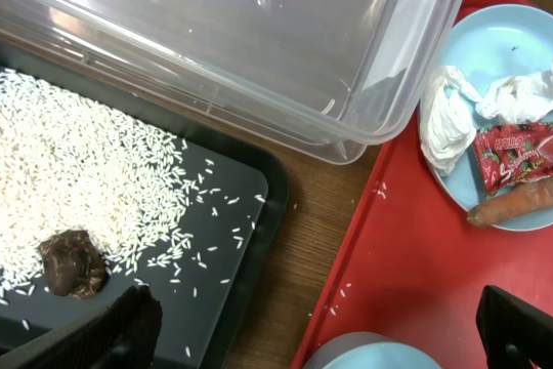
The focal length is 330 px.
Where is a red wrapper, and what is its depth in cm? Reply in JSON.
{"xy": [534, 149], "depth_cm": 26.2}
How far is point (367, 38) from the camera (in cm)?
25.9
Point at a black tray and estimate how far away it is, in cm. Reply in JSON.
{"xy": [242, 261], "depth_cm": 23.9}
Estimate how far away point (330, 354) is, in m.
0.22
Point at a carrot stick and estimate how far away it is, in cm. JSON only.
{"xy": [534, 195], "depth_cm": 25.2}
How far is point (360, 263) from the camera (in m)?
0.26
